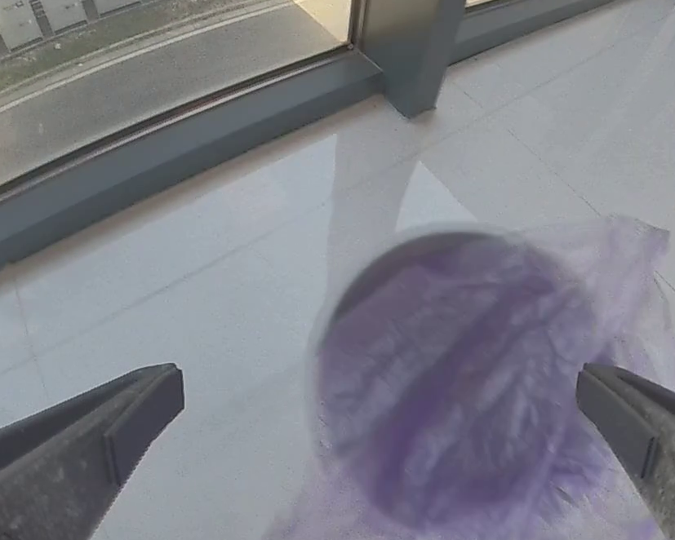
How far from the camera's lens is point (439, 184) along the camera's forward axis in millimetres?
609

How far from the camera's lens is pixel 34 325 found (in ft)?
1.568

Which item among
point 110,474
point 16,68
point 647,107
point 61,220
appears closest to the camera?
point 110,474

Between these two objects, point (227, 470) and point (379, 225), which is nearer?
point (227, 470)

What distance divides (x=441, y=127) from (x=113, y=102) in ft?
1.651

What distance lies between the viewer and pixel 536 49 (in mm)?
781

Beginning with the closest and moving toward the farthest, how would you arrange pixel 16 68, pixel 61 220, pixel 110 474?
pixel 110 474 < pixel 16 68 < pixel 61 220

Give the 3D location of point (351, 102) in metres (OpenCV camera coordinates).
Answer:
(0.021, -0.272, 0.656)

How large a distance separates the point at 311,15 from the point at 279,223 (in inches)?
12.49

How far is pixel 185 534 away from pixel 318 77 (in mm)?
628

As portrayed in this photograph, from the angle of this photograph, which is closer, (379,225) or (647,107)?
(379,225)

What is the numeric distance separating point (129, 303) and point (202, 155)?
0.724 ft

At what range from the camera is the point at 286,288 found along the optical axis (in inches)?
20.88

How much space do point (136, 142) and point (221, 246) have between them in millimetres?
192

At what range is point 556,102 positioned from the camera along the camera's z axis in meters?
0.710

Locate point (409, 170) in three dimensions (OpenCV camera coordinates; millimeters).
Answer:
(108, -146, 617)

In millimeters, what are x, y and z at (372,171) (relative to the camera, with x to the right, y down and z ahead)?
(51, -143, 611)

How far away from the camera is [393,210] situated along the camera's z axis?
1.925 feet

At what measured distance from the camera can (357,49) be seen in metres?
0.643

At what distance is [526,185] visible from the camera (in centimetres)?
61.8

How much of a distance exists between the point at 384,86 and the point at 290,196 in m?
0.253

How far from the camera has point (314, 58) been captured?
0.631 m
